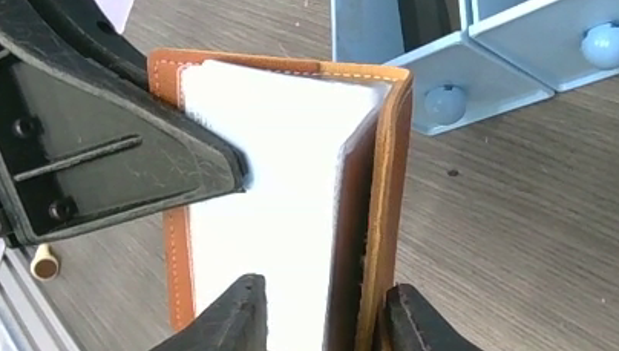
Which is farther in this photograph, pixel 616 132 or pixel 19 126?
pixel 616 132

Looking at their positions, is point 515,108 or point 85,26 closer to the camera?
point 85,26

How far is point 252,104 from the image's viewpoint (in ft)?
0.625

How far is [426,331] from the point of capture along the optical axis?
10.5 cm

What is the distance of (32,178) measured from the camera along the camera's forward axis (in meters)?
0.221

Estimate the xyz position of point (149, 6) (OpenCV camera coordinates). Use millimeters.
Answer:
(-142, -149, 606)

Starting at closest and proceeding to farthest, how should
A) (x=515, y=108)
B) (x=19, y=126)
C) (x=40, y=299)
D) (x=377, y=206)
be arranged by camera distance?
(x=377, y=206) → (x=19, y=126) → (x=515, y=108) → (x=40, y=299)

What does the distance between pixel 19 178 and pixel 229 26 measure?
31.5 cm

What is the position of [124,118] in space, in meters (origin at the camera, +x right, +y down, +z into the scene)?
(-0.056, -0.017, 0.206)

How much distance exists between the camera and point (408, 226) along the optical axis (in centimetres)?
35.0

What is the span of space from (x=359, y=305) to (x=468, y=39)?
0.143 metres

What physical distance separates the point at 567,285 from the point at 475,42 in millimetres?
113

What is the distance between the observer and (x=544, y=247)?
29.3cm

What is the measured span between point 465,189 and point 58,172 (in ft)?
0.634

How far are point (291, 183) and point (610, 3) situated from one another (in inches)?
5.36

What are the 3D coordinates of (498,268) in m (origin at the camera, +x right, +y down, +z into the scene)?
(0.090, 0.044, 0.307)

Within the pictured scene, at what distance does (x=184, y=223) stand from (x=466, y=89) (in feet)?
0.487

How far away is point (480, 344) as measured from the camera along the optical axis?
0.305 meters

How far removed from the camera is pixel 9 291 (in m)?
0.700

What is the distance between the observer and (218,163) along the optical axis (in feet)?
0.642

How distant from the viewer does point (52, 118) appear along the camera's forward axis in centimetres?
22.0

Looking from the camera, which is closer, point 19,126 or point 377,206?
point 377,206

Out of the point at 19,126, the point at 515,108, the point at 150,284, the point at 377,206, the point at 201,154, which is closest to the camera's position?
the point at 377,206
